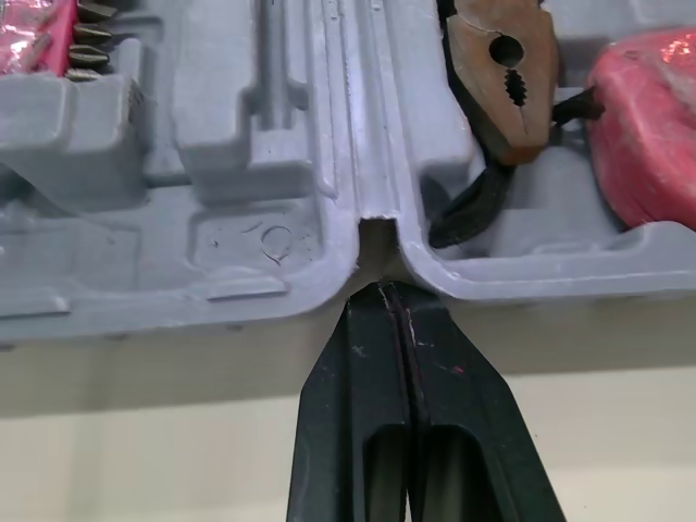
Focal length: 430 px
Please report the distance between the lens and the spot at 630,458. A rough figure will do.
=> Around 0.09 meters
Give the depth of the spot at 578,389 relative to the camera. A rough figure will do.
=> Around 0.09 meters
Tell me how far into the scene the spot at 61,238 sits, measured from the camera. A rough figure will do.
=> Around 0.10 meters
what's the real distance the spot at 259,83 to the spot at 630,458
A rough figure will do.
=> Around 0.12 meters
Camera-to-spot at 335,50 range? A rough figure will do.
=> Around 0.10 meters
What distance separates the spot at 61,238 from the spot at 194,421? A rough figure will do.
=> Around 0.06 meters
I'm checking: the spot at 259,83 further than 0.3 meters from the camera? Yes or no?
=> No
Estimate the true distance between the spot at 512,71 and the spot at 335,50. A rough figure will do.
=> Around 0.04 meters
